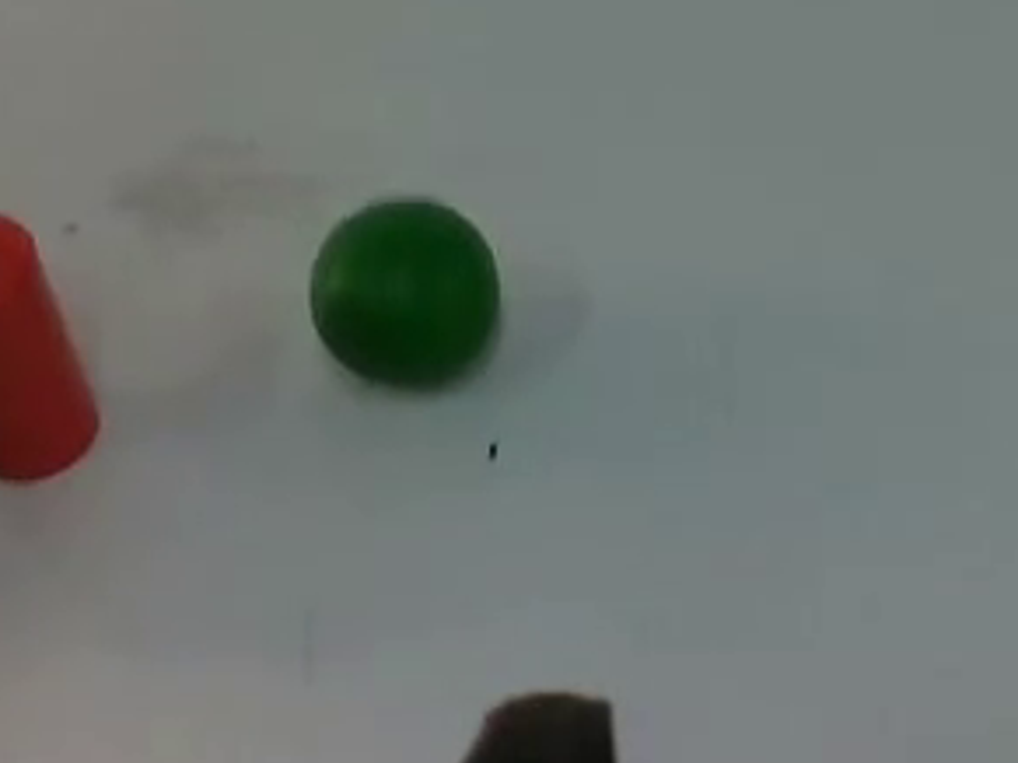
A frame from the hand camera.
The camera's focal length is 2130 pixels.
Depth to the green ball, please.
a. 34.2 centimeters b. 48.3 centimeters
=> b. 48.3 centimeters
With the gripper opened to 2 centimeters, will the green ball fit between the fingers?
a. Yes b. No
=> b. No
